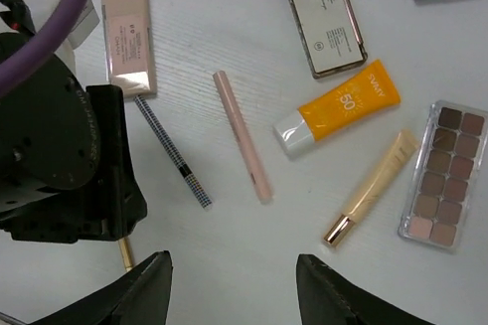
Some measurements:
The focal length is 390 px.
When packing items in order from the camera's right side to its left side, would the gripper be packed after the beige gold-capped tube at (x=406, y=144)? yes
In the camera's view, which way, left or right, should the beige gold-capped tube be pushed to move it away from the gripper? right
